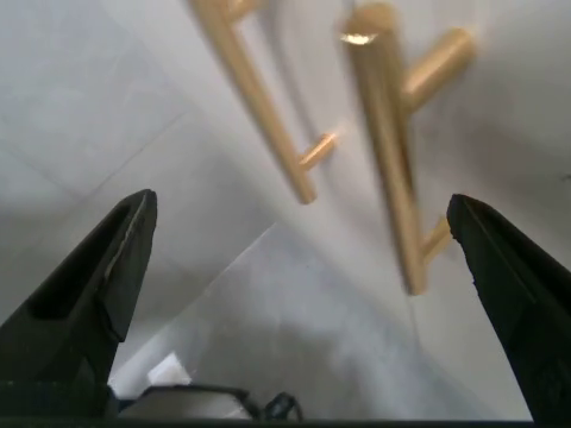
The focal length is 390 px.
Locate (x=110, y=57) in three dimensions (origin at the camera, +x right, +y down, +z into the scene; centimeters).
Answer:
(-21.4, -19.2, 46.9)

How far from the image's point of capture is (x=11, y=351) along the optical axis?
0.07 m

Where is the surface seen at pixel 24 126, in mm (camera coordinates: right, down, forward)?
(-318, -107, 465)

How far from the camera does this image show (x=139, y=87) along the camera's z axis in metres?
0.51

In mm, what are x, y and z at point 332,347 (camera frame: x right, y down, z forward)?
(84, 238, 691)

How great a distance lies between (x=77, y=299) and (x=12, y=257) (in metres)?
0.61

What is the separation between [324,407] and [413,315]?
1.022 feet

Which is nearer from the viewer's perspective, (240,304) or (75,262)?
(75,262)

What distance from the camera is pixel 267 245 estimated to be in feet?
2.72

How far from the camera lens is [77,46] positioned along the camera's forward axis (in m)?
0.44

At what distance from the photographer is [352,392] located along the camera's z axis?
644mm

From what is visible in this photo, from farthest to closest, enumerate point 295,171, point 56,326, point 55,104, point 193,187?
point 193,187 > point 55,104 > point 295,171 > point 56,326

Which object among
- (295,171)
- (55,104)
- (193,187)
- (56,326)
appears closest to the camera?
(56,326)

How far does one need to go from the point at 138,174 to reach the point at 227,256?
29.4 cm

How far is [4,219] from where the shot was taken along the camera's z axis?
0.52 meters

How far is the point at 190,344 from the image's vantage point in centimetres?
80.2

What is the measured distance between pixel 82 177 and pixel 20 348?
544mm

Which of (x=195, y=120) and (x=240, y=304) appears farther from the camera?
(x=240, y=304)

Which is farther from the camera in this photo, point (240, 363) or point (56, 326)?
point (240, 363)

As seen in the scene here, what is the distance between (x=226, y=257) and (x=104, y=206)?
0.29 metres

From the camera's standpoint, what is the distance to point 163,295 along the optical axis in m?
0.79

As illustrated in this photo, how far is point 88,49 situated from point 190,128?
18.0 centimetres

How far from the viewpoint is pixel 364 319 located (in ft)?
2.27
